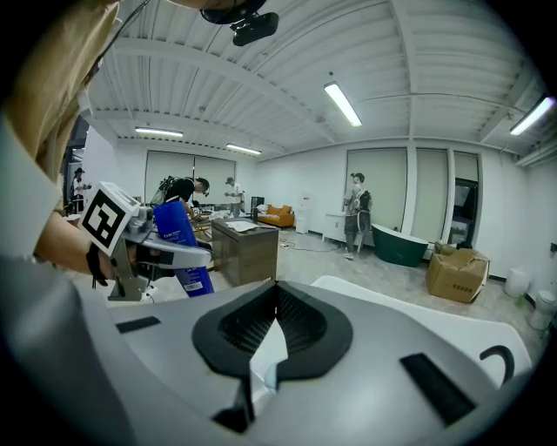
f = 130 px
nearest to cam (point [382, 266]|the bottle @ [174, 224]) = The bottle @ [174, 224]
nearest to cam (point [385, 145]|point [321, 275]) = Point [321, 275]
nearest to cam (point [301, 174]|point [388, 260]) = Point [388, 260]
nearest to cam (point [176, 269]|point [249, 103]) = Point [176, 269]
